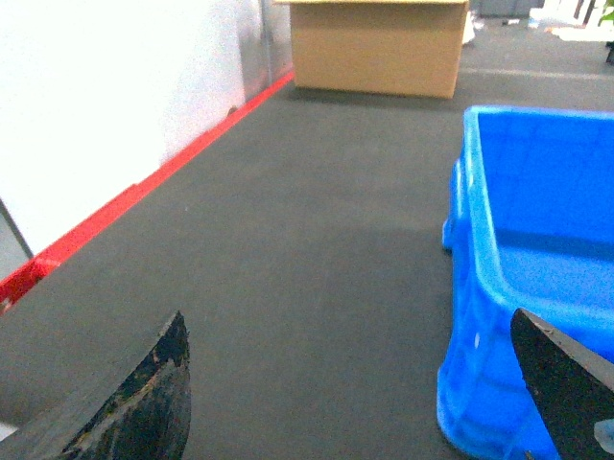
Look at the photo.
**How far into the scene is the spot at pixel [153, 443], counting from the camera?
1) 5.7 in 2) 3.1 in**
2

**For the spot at pixel [239, 57] and the spot at pixel [148, 75], how much farther from the camera is the first?
1) 4.4 in 2) 7.1 in 3) 11.4 in**
3

**Give me the range from the camera to the spot at pixel [103, 188].
1) 26.3 in 2) 6.5 in 3) 13.1 in**
1

**How far off is the spot at pixel [161, 291] from whoever took this picture?
1) 63.3 in 2) 34.1 in 3) 117.5 in 4) 18.4 in**
4

**Figure out whether the spot at pixel [537, 365] or the spot at pixel [52, 319] is nearer the camera.
1) the spot at pixel [537, 365] 2) the spot at pixel [52, 319]**
1

